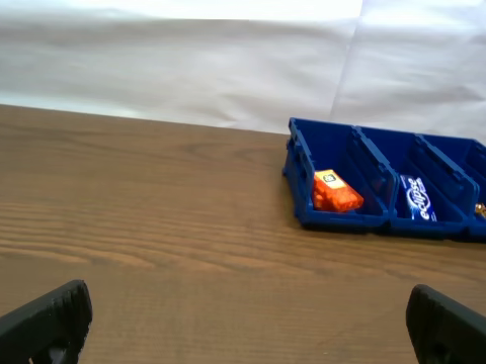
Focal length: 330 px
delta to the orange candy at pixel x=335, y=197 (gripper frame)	9 cm right, 11 cm down, 27 cm forward
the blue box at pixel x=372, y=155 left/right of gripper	Right
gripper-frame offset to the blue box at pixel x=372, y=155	14 cm right, 8 cm down, 32 cm forward
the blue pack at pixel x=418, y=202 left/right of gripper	Right
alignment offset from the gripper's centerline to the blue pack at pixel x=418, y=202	20 cm right, 13 cm down
